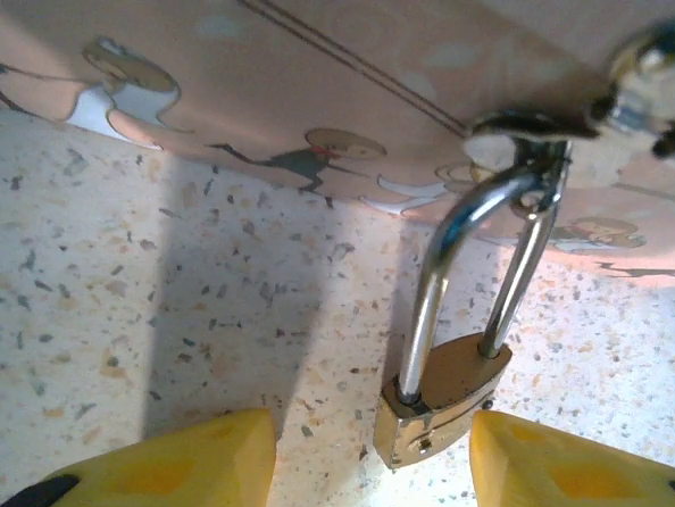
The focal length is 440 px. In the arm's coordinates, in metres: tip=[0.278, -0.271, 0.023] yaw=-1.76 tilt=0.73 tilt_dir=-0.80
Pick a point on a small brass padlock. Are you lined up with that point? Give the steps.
Small brass padlock: pixel (441, 398)
Spot straight below the gripper: (369, 434)
Offset right in the image: about 0.009 m
Offset up in the image: about 0.009 m
Image right, in the arm's axes = (cos(yaw), sin(yaw)) = (cos(-1.76), sin(-1.76)) = (-0.188, -0.982)
Image up, in the arm's axes = (-sin(yaw), cos(yaw)) = (0.982, -0.188)
Move = offset right * image right + offset up * image up = 0.009 * (-0.188, -0.982) + 0.009 * (0.982, -0.188) = (0.007, -0.011) m
New position = tip + move = (0.278, -0.271) + (0.007, -0.011) = (0.285, -0.282) m
Length of the move = sqrt(0.007^2 + (-0.011)^2) = 0.013 m
Lined up (within 0.02 m)? 0.013 < 0.02, so yes
